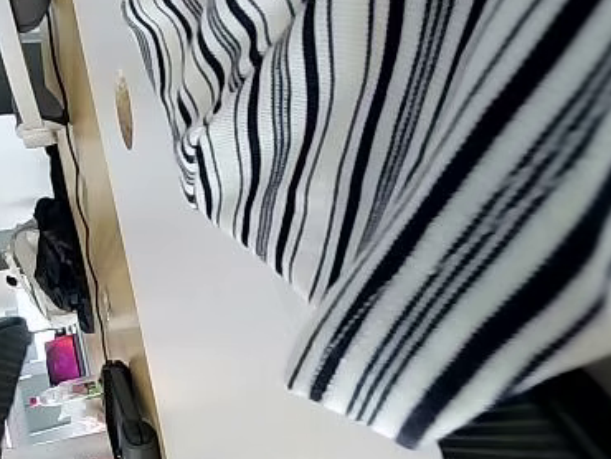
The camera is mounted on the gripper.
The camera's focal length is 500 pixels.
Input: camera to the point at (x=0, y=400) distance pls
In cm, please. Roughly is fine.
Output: Roughly 7 cm
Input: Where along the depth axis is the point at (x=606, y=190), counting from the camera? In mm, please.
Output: Roughly 61 mm
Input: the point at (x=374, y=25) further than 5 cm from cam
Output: Yes
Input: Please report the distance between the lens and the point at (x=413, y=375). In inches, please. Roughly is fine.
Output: Roughly 3 in
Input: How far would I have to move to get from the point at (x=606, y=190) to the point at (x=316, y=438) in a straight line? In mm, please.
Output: Roughly 112 mm
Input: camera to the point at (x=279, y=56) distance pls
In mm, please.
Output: Roughly 108 mm
